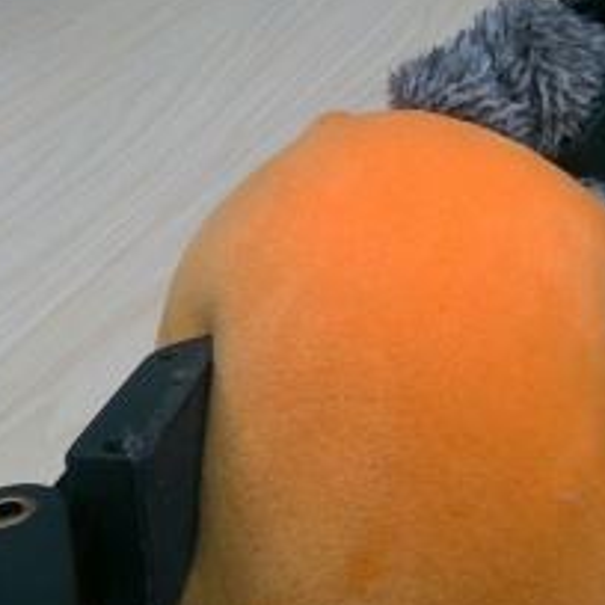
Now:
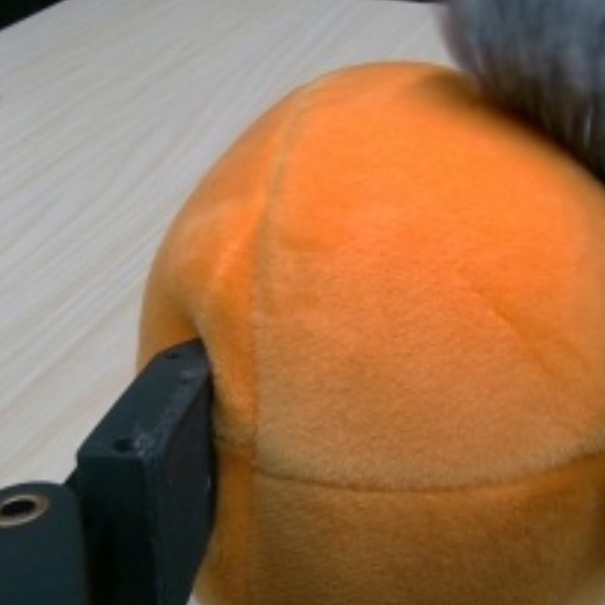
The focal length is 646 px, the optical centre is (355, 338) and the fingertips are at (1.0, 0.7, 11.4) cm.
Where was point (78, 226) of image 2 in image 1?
[84, 170]
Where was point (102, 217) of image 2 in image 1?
[108, 162]
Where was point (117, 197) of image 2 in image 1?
[121, 143]
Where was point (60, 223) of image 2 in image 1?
[66, 167]
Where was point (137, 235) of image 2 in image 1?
[145, 179]
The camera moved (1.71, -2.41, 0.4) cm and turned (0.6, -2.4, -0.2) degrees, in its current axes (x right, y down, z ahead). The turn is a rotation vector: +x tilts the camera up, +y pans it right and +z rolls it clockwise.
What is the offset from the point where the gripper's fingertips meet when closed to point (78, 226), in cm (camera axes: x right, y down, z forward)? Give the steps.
Same point in image 1: (84, 170)
Lens distortion: small
Without the rotation = (84, 170) rotated by (-0.6, 2.4, 0.2) degrees = (117, 179)
Shift in y = 179 - 226 = -47 px
Pixels from centre = 179 - 338 = -159 px
Depth = (focal length · move down - pixels from centre · move ahead) / shift = (646 · (-2.41) - (-159) · 0.4) / (-47) = (-1556.86 - (-63.6)) / (-47) = -1493.26 / (-47) = 31.8 cm
Right of the camera = (x - centre x) · depth / focal length = (78 - 355) · 31.8 / 646 = -13.6 cm
Down from the camera = (y - centre y) · depth / focal length = (226 - 338) · 31.8 / 646 = -5.5 cm
Offset = (right, down, depth) - fingertips = (-13.6, -5.5, 31.8) - (1.0, 0.7, 11.4) = (-14.6, -6.2, 20.4) cm
Between the fingers? no
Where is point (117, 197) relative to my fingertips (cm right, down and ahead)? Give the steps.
Same point in image 1: (121, 143)
Lens distortion: small
Without the rotation = (121, 143) rotated by (-0.6, 2.4, 0.2) degrees = (152, 152)
Shift in y = 152 - 197 = -45 px
Pixels from centre = 152 - 338 = -186 px
Depth = (focal length · move down - pixels from centre · move ahead) / shift = (646 · (-2.41) - (-186) · 0.4) / (-45) = (-1556.86 - (-74.4)) / (-45) = -1482.46 / (-45) = 32.9 cm
Right of the camera = (x - centre x) · depth / focal length = (117 - 355) · 32.9 / 646 = -12.1 cm
Down from the camera = (y - centre y) · depth / focal length = (197 - 338) · 32.9 / 646 = -7.2 cm
Offset = (right, down, depth) - fingertips = (-12.1, -7.2, 32.9) - (1.0, 0.7, 11.4) = (-13.1, -7.9, 21.5) cm
Between the fingers? no
